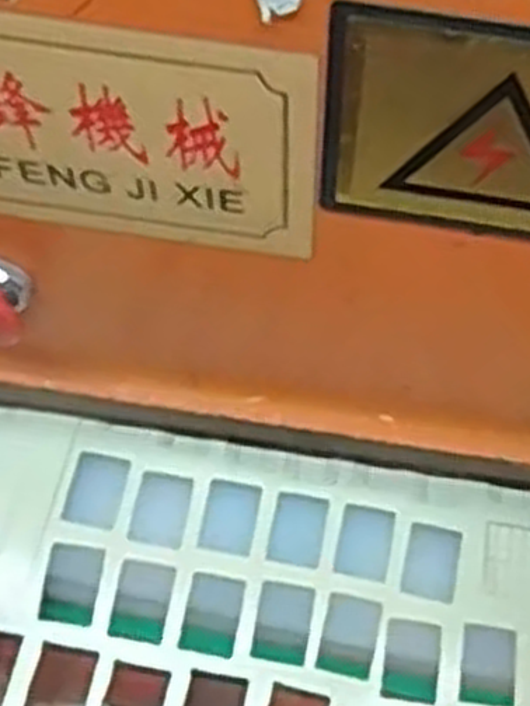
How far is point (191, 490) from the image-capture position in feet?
2.047

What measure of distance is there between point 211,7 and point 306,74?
0.134ft

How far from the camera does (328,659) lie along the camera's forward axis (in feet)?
1.910

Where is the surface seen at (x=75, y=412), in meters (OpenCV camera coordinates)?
(-0.107, 0.034, 0.621)

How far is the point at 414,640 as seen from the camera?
1.921ft

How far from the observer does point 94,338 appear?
66.0cm

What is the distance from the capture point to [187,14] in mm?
366

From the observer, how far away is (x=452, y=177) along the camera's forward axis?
1.350 ft

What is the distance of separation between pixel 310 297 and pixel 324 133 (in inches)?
9.05

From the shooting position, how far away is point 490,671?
1.877 feet

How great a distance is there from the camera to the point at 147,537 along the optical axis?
612 millimetres

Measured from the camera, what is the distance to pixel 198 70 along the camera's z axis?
38.9 centimetres

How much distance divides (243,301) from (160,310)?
0.051m

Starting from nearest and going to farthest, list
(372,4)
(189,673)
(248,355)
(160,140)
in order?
1. (372,4)
2. (160,140)
3. (189,673)
4. (248,355)

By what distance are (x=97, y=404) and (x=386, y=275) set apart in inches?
7.06

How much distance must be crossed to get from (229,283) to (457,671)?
0.257 meters

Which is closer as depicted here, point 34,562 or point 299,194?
point 299,194

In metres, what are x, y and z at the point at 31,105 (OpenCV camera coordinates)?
(-0.089, -0.095, 0.424)

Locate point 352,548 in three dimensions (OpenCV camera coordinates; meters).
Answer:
(0.050, 0.110, 0.604)

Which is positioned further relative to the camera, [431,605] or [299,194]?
[431,605]

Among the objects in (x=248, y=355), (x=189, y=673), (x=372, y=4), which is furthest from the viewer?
(x=248, y=355)

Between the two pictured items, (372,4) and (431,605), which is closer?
(372,4)

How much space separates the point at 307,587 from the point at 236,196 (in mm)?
247
